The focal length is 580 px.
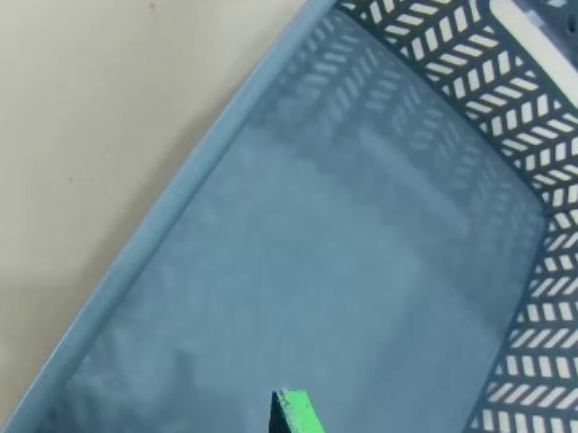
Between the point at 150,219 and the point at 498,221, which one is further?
the point at 498,221

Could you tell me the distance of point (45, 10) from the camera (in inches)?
9.62

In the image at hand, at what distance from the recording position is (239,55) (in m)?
0.281

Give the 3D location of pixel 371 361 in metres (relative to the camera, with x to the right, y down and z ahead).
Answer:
(0.041, 0.070, 0.278)

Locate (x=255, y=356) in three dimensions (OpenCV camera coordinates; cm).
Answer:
(-1.4, 6.2, 25.3)

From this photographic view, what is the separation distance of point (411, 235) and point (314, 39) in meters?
0.115

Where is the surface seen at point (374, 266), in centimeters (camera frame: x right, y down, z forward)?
(4.3, 2.4, 28.9)

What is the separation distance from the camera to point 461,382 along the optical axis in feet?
0.985

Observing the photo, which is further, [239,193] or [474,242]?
[474,242]

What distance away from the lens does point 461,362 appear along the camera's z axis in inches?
11.92

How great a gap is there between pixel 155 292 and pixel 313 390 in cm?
8.6

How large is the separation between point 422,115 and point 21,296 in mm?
231

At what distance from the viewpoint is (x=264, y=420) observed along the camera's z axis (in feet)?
0.813

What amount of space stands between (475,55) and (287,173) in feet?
0.405

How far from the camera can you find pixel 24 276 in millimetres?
220

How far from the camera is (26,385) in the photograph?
21.1 centimetres

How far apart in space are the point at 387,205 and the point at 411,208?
0.016 meters

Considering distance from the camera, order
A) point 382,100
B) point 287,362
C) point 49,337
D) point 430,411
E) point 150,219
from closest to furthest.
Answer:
point 150,219
point 49,337
point 287,362
point 430,411
point 382,100

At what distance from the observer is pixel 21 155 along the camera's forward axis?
0.228 m

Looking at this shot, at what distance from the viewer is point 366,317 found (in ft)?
0.921

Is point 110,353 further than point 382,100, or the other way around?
point 382,100

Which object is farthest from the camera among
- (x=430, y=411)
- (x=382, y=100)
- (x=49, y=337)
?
(x=382, y=100)

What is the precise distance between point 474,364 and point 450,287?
4.6 cm
